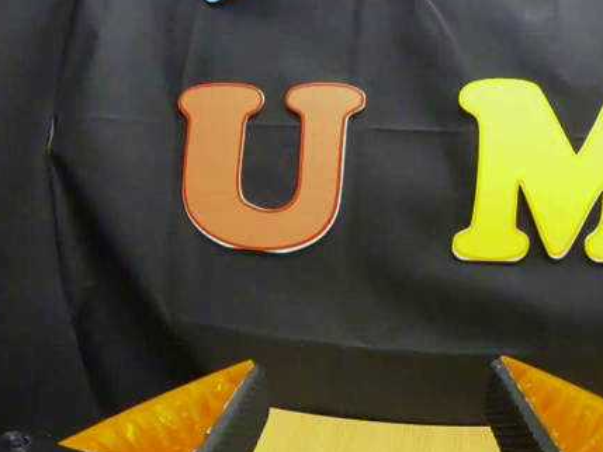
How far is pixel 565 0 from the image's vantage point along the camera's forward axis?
50.7 cm

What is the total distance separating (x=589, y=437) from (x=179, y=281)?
714 mm

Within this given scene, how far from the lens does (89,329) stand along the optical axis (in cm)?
81.7

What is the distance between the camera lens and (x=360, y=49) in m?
0.61

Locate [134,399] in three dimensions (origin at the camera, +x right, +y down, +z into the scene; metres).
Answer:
(-0.360, 0.408, 0.829)

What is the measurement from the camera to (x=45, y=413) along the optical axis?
28.70 inches

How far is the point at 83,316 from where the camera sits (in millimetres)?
815

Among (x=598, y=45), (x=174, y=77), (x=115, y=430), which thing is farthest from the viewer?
(x=174, y=77)

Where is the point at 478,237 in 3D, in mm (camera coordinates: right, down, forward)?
(241, 22, 583)

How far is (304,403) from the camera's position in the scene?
28.04 inches

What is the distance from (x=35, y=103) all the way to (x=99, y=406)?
71.0 centimetres

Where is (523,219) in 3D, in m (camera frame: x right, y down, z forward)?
(0.308, -0.006, 0.572)

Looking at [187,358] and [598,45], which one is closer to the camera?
[598,45]

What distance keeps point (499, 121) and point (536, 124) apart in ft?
0.18

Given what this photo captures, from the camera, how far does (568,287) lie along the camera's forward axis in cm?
56.4

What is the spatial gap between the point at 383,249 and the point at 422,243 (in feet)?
0.19

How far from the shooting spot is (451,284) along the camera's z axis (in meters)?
0.61

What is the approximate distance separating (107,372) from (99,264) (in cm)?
25.8

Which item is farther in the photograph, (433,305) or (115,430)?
(433,305)

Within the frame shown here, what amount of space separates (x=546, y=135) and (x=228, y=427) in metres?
0.60

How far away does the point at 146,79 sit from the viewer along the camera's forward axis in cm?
72.6

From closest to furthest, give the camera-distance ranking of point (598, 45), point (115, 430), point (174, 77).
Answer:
point (115, 430), point (598, 45), point (174, 77)
